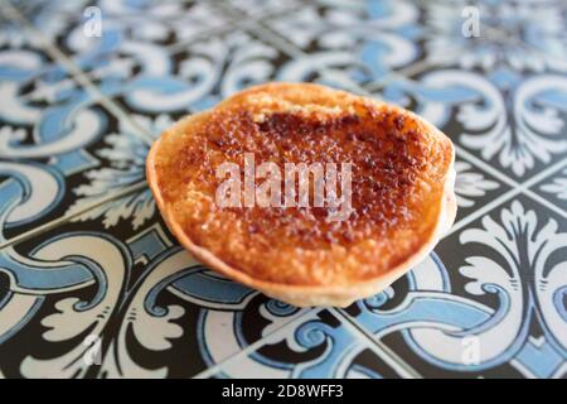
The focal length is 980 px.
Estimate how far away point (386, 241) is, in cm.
30.0
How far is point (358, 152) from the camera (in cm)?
32.8
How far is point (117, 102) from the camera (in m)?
0.40
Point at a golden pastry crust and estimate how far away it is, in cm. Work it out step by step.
Pixel: (297, 232)
Endpoints: (149, 179), (454, 202)
Size in the image = √((454 - 149)² + (202 - 179)²) = 306 px
Actual size ≈ 9.8 cm
Depth = focal length × actual size / size in the image = 980 × 9.8 / 306 = 31.4 cm
